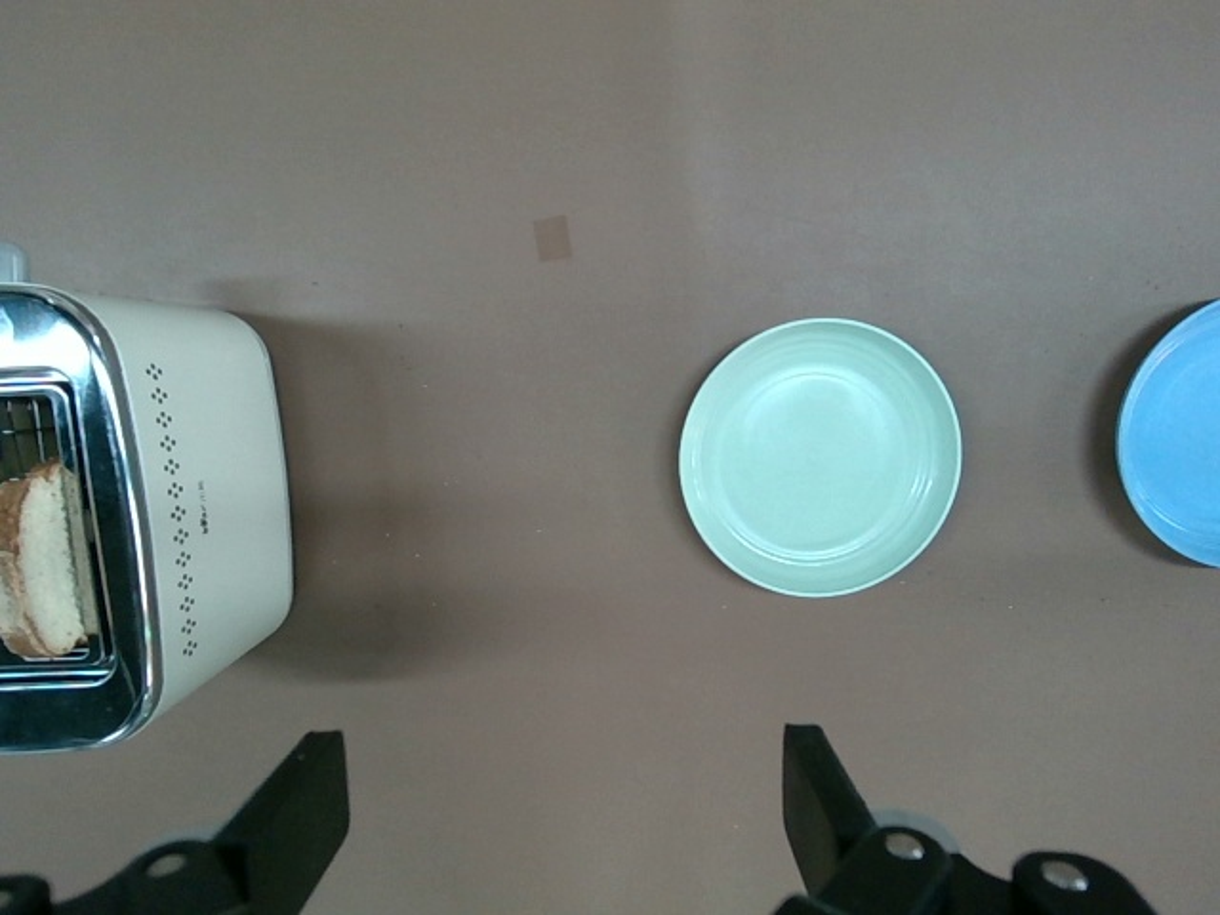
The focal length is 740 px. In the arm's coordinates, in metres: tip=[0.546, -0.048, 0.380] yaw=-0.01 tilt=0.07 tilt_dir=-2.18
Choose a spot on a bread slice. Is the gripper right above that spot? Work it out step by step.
Bread slice: pixel (48, 605)
Where the gripper would land: (623, 472)
Offset right in the picture ≈ -0.283 m
Offset up in the picture ≈ -0.031 m
Picture right, in the arm's axes = (cos(yaw), sin(yaw)) = (cos(-0.01), sin(-0.01)) = (1.000, -0.010)
Picture up, in the arm's axes = (-sin(yaw), cos(yaw)) = (0.010, 1.000)
Move = offset right × picture right + offset up × picture up = -0.283 × (1.000, -0.010) + (-0.031) × (0.010, 1.000) = (-0.283, -0.028) m
Target = tip + move = (0.546, -0.048) + (-0.283, -0.028) = (0.263, -0.076) m
Distance to move = √((-0.283)² + (-0.028)²) = 0.284 m
Lined up (within 0.02 m)? 0.284 ≥ 0.02, so no
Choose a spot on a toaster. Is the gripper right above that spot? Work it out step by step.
Toaster: pixel (149, 399)
Where the gripper would land: (623, 472)
Offset right in the picture ≈ -0.249 m
Offset up in the picture ≈ 0.069 m
Picture right, in the arm's axes = (cos(yaw), sin(yaw)) = (cos(-0.01), sin(-0.01)) = (1.000, -0.010)
Picture up, in the arm's axes = (-sin(yaw), cos(yaw)) = (0.010, 1.000)
Move = offset right × picture right + offset up × picture up = -0.249 × (1.000, -0.010) + 0.069 × (0.010, 1.000) = (-0.248, 0.071) m
Target = tip + move = (0.546, -0.048) + (-0.248, 0.071) = (0.298, 0.023) m
Distance to move = √((-0.248)² + 0.071²) = 0.258 m
Lined up (within 0.02 m)? 0.258 ≥ 0.02, so no
